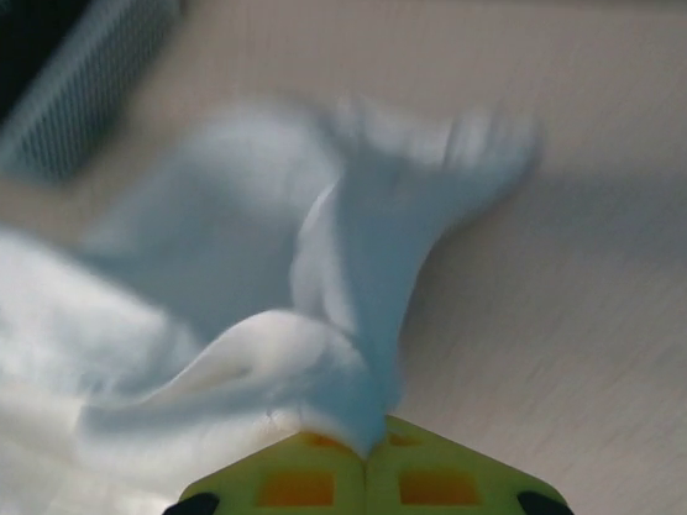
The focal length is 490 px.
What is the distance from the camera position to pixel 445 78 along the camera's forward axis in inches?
18.58

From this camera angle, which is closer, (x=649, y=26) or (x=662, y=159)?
(x=662, y=159)

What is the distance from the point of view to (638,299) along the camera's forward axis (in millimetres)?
345

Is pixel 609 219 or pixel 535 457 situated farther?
pixel 609 219

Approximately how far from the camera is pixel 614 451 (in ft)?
1.025

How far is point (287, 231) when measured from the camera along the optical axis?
440 mm

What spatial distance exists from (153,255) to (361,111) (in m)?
0.245

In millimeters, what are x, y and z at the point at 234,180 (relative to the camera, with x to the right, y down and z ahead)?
(-107, -75, 480)

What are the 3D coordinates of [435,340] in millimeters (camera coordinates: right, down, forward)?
(72, 64, 374)

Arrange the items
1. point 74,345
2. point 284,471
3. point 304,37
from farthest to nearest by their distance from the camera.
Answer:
1. point 304,37
2. point 74,345
3. point 284,471

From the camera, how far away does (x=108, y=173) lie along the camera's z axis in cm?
54.6

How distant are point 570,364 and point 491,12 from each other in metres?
0.361

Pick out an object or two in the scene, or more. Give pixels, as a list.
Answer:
- cloth (346, 392)

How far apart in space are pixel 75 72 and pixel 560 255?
0.482 metres

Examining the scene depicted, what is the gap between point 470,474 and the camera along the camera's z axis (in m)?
0.068

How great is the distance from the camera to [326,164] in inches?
17.70

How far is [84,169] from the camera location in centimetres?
55.6

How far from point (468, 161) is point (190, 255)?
0.268m
